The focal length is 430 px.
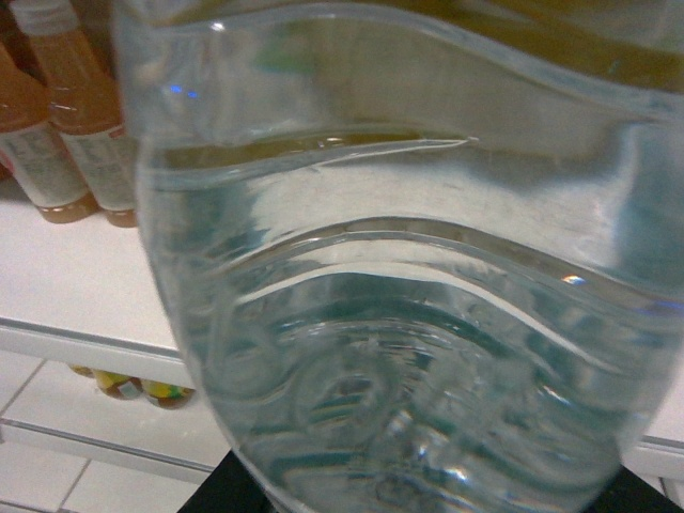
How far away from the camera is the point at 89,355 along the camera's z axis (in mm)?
347

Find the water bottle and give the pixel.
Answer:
(405, 310)

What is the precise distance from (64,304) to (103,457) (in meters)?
0.335

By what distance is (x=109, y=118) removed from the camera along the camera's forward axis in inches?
14.25

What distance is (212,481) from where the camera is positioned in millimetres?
66

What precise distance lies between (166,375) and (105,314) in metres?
0.078

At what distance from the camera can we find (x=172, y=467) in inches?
22.29

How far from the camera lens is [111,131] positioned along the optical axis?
0.367 meters

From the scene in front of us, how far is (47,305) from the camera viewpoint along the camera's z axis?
368mm

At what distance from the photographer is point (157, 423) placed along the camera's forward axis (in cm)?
59.2

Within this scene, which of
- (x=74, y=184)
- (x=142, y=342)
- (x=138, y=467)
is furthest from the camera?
(x=138, y=467)

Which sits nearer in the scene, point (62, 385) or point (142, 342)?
point (142, 342)

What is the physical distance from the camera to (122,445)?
578mm

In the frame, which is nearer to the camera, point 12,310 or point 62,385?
point 12,310

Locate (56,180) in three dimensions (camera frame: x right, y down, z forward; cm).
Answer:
(-28.5, -8.4, 40.9)

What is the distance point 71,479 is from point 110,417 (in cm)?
9.2

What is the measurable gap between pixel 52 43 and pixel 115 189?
0.126m

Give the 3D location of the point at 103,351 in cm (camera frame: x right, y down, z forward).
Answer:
(-19.9, 6.7, 34.1)
